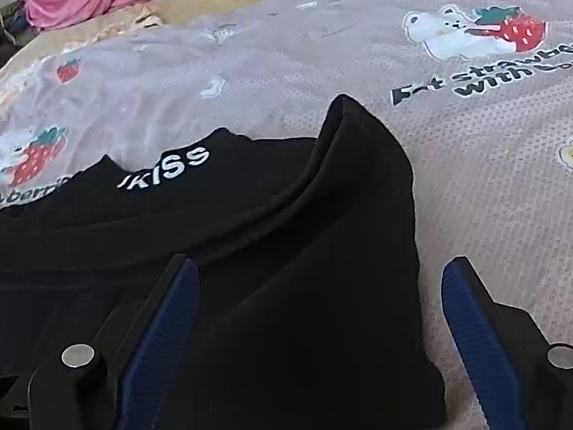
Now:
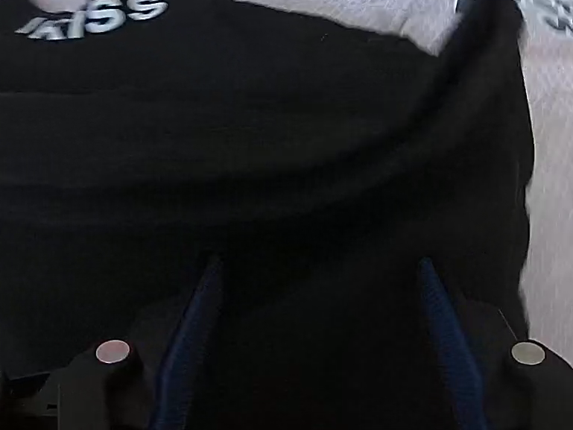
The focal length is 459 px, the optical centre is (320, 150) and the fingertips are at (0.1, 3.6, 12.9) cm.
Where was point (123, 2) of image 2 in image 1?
[181, 156]
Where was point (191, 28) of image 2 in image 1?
[227, 164]
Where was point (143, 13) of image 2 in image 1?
[196, 161]
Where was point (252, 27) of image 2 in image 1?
[263, 155]
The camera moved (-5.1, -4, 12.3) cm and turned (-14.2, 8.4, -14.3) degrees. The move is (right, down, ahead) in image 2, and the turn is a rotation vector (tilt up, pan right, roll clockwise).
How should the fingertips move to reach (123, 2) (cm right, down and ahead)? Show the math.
In image 1: (181, 156)
Lens distortion: too large to triangulate
Estimated depth ~ 22.4 cm
Right of the camera ~ -10.7 cm
Down from the camera ~ -8.0 cm
From the fingertips = (right, down, depth) - fingertips = (-10.7, -8.0, 22.4) - (0.1, 3.6, 12.9) = (-10.8, -11.6, 9.5) cm
Between the fingers? no
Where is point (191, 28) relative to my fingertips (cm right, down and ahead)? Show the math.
In image 1: (227, 164)
Lens distortion: too large to triangulate
Estimated depth ~ 21.2 cm
Right of the camera ~ -6.3 cm
Down from the camera ~ -5.9 cm
From the fingertips = (right, down, depth) - fingertips = (-6.3, -5.9, 21.2) - (0.1, 3.6, 12.9) = (-6.4, -9.5, 8.3) cm
Between the fingers? no
